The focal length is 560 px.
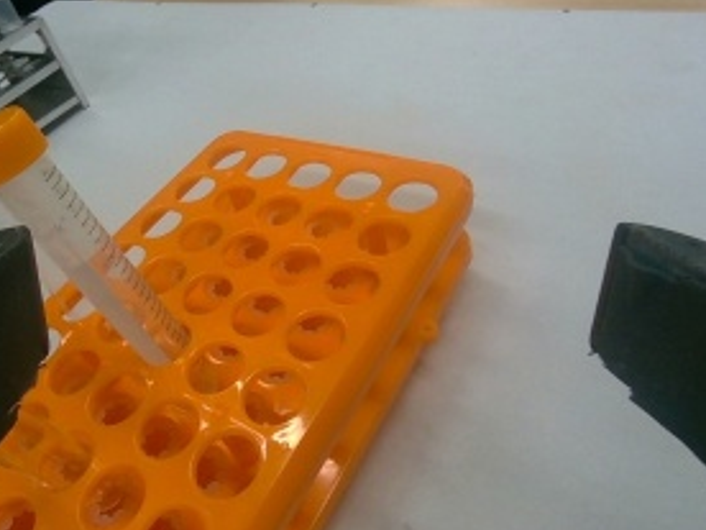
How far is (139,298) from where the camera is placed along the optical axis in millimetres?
156

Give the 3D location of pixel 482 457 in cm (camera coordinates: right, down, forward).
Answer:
(4.0, 6.1, 18.5)

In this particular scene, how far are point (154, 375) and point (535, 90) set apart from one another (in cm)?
25.8

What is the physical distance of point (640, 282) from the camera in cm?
8.0

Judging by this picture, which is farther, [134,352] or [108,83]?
[108,83]

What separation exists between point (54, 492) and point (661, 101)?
312 millimetres

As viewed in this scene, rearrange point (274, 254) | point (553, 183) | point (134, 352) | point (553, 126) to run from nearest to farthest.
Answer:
point (134, 352) → point (274, 254) → point (553, 183) → point (553, 126)

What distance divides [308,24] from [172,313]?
0.345 metres

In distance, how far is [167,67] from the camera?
17.20 inches

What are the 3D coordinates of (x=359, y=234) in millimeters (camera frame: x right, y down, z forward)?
(2, -11, 195)

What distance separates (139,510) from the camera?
13.9cm

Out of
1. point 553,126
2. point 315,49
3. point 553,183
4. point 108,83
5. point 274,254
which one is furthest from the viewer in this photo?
point 108,83

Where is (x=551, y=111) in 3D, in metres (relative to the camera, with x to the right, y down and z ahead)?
(0.103, -0.081, 0.305)

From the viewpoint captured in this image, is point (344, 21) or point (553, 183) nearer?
point (553, 183)

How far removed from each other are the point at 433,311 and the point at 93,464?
0.119 m

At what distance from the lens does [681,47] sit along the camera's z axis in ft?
1.061

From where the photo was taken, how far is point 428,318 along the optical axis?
7.78 inches

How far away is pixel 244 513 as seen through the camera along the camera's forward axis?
0.134 meters

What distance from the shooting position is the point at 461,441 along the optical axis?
18.9 centimetres

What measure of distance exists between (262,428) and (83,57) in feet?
1.561

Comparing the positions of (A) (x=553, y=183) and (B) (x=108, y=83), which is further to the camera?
(B) (x=108, y=83)

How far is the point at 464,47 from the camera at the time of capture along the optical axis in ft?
1.216

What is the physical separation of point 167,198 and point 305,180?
61 millimetres
